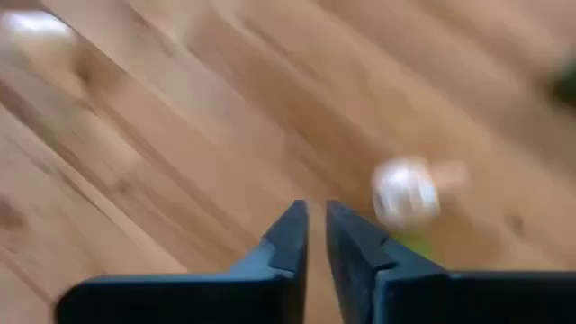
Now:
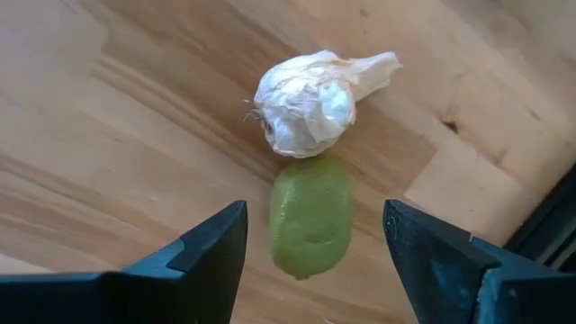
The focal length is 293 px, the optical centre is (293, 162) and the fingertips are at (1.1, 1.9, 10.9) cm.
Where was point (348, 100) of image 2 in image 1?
[434, 191]
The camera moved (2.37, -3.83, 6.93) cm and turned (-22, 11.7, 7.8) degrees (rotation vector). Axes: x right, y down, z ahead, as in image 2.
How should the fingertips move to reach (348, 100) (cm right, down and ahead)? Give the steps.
Match in image 1: (434, 191)
Lens distortion: small
Corrected for the turn = (434, 191) rotated by (22, -11.7, -7.8) degrees = (365, 63)
Parallax in y = 63 - 100 = -37 px
Pixels from centre = 63 - 162 = -99 px
Depth = (focal length × move down - pixels from centre × move ahead) / parallax = (293 × (-3.83) - (-99) × 6.93) / (-37) = (-1122.19 - (-686.07)) / (-37) = -436.12 / (-37) = 11.8 cm
Right of the camera = (x - centre x) × depth / focal length = (348 - 293) × 11.8 / 293 = 2.2 cm
Down from the camera = (y - centre y) × depth / focal length = (100 - 162) × 11.8 / 293 = -2.5 cm
From the fingertips = (right, down, depth) - fingertips = (2.2, -2.5, 11.8) - (1.1, 1.9, 10.9) = (1.1, -4.4, 0.9) cm
Between the fingers? no
